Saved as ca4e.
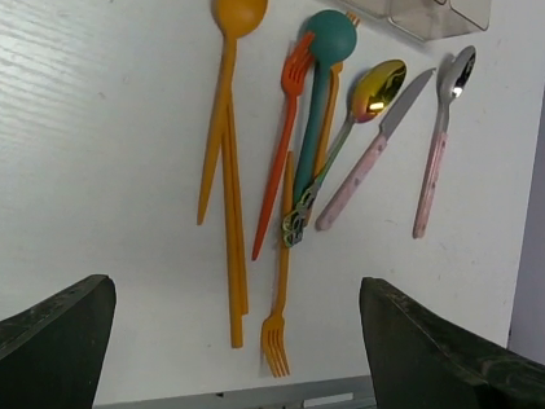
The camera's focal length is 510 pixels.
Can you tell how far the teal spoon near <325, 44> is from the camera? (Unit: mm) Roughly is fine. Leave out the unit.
397

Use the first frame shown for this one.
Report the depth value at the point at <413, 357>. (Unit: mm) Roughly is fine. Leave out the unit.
99

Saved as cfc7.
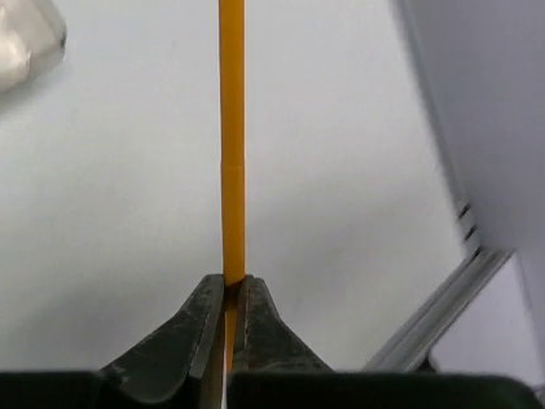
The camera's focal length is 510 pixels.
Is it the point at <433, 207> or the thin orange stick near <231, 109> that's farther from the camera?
point at <433, 207>

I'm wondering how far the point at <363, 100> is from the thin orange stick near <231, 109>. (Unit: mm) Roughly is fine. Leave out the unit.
365

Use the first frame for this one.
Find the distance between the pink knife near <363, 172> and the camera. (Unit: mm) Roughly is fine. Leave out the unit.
469

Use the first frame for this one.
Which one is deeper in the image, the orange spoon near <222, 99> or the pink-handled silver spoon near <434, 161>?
pink-handled silver spoon

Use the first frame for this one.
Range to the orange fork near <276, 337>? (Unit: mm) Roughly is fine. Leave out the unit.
407

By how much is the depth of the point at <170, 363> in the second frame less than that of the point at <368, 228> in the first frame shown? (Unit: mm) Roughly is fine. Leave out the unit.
407

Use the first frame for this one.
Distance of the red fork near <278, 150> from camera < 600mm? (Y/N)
Y

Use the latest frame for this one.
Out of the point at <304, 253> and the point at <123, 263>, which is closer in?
point at <123, 263>

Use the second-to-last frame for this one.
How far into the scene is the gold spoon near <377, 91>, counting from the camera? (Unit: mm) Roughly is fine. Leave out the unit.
447

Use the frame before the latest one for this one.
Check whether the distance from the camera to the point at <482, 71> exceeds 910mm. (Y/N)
N

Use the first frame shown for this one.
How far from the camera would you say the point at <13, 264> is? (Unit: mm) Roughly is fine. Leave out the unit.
269

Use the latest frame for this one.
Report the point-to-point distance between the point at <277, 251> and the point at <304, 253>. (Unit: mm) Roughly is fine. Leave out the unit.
28

